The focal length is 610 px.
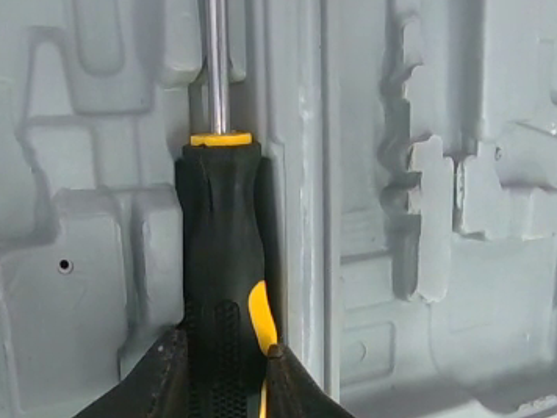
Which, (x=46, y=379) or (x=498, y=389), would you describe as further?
(x=498, y=389)

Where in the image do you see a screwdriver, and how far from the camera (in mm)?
(221,259), 135 mm

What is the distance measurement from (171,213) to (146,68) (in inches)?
1.32

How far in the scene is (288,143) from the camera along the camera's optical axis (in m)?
0.146

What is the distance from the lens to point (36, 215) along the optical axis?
136mm

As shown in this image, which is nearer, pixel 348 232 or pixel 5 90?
pixel 5 90

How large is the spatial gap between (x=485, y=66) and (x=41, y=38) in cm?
12.1

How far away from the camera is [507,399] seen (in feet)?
0.664

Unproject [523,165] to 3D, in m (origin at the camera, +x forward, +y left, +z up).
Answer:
(0.202, -0.077, 0.013)

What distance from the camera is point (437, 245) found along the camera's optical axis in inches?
7.16

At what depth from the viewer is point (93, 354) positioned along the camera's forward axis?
0.465 ft

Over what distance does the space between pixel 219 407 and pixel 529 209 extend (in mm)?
118

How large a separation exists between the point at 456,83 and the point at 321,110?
0.184ft

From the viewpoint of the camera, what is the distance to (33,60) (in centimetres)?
13.2

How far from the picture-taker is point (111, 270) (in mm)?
141

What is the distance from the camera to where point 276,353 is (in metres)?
0.134

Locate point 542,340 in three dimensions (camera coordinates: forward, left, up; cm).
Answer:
(21.9, -9.3, -4.7)

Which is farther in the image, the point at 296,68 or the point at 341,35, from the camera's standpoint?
the point at 341,35
